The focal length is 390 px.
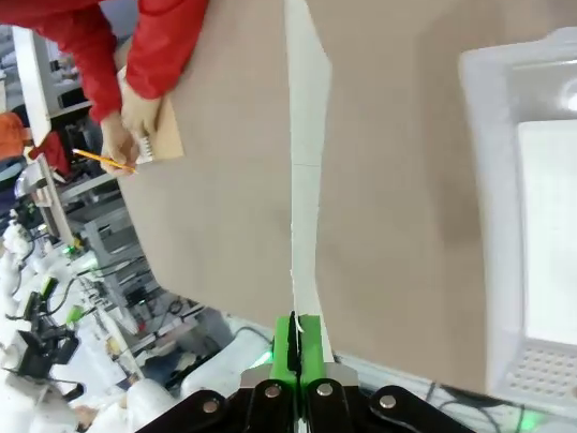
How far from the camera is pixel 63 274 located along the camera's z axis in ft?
8.331

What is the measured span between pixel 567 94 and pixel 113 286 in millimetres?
2698

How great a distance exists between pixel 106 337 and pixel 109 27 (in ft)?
7.782

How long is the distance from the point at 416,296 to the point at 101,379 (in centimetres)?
262.1

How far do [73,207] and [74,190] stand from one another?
1.663ft

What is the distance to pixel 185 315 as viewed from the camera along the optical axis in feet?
10.088

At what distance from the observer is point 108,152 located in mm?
790

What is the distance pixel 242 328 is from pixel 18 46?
1.941 m

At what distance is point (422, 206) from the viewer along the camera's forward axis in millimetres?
369

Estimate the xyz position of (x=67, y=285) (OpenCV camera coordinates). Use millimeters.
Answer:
(-1679, 503, 2575)

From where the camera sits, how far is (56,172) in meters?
3.287

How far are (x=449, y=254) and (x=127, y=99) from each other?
64.4 cm

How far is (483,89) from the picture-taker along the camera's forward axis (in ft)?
0.717

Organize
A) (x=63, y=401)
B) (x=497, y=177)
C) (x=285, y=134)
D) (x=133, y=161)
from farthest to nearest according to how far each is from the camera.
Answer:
(x=133, y=161) → (x=63, y=401) → (x=285, y=134) → (x=497, y=177)

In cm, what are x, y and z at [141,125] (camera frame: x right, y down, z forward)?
(-28.8, -17.8, 70.9)

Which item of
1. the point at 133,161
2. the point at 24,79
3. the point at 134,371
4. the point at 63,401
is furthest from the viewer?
the point at 134,371

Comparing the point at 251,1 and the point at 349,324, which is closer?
the point at 251,1

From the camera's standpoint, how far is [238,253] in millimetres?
656

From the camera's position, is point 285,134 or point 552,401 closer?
point 552,401

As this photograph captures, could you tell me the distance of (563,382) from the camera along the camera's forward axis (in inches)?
10.25

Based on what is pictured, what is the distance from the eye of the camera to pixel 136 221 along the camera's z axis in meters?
0.992

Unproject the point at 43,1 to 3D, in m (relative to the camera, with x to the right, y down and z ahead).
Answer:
(-0.406, -0.356, 0.478)

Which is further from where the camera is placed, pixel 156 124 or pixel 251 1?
pixel 156 124
